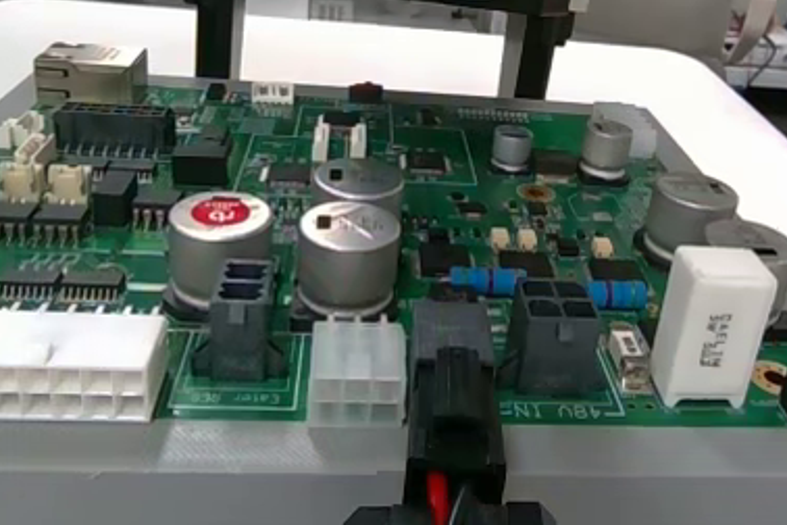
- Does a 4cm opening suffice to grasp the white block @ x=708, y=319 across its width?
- Yep
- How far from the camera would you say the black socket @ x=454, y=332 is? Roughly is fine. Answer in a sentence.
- Measured from the camera, the black socket @ x=454, y=332 is 5in away.
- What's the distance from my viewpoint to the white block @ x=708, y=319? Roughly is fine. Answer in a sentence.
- The distance from the camera to the white block @ x=708, y=319 is 5in.
